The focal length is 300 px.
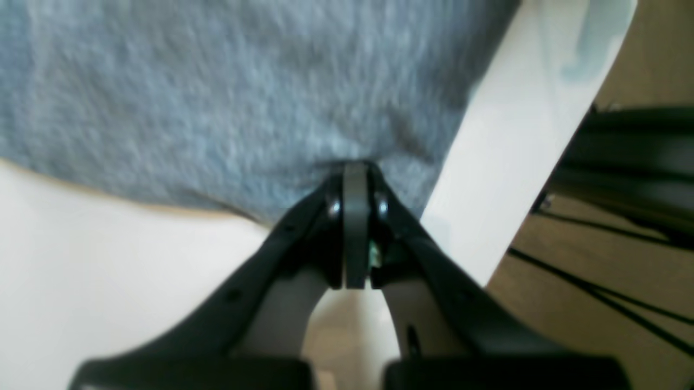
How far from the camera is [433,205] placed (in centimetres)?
14.4

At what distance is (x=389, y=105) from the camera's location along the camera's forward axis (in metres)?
0.12

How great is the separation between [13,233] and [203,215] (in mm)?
81

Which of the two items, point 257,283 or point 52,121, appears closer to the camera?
point 257,283

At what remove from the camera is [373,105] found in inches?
4.62

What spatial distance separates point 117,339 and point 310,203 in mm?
126

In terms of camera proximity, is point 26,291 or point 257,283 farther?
point 26,291

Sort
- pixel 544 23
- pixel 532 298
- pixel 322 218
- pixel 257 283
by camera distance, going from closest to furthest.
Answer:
pixel 257 283 < pixel 322 218 < pixel 544 23 < pixel 532 298

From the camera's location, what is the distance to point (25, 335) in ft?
0.45

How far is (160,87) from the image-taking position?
0.11 metres

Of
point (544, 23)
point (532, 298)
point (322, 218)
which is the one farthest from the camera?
point (532, 298)

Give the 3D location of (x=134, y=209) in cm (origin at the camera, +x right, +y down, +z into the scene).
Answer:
(-9.5, 0.5, 12.7)

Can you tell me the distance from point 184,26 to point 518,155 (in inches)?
5.90

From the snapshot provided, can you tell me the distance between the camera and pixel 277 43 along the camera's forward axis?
0.360 feet

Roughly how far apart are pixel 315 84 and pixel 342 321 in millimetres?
114

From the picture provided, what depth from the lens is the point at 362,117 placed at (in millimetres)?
119

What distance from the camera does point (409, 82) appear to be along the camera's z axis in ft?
0.38

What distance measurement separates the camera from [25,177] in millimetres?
121

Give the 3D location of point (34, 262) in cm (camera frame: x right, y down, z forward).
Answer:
(-14.2, 2.9, 12.8)

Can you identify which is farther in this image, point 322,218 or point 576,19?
point 576,19

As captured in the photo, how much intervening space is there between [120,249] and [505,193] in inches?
7.07

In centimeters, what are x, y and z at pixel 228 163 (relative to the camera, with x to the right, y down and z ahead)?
(-5.1, -1.4, 12.2)

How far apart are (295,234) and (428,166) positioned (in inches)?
2.97
